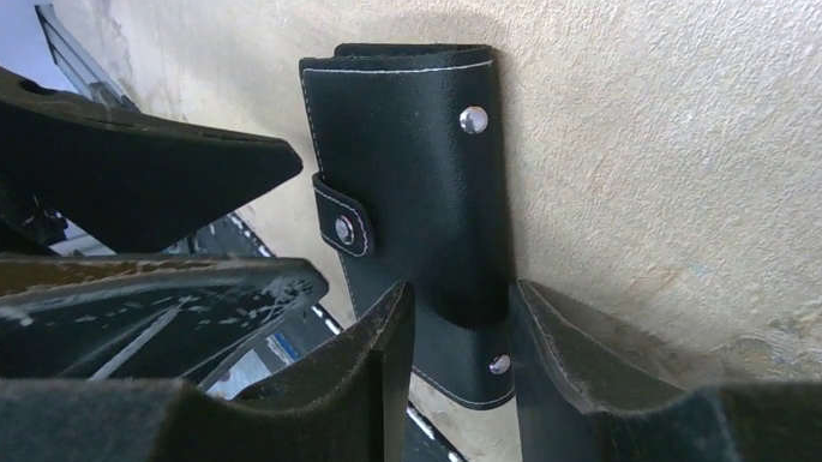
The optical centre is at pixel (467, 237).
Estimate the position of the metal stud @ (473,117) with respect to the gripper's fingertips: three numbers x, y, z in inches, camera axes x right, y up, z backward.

(0.1, 1.7, 1.1)

